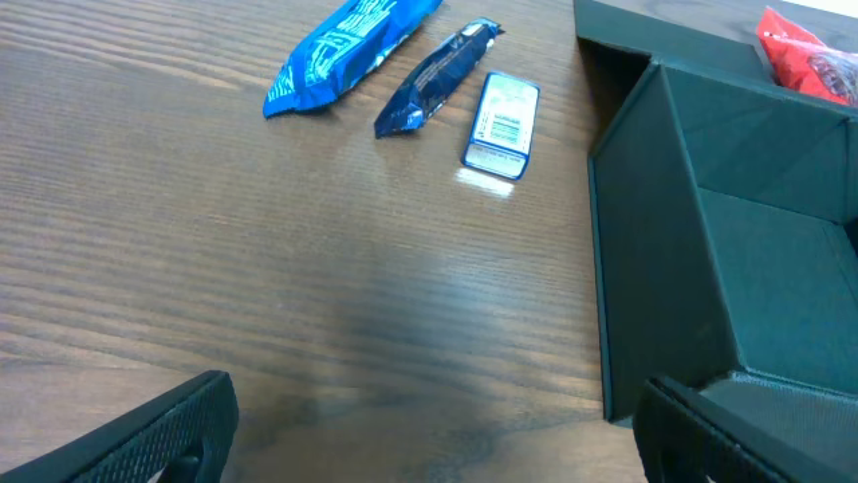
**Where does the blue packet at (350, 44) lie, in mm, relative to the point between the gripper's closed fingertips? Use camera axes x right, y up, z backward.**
(-49, 155, -171)

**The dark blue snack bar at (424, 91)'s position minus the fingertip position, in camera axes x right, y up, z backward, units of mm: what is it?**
(-4, 127, -177)

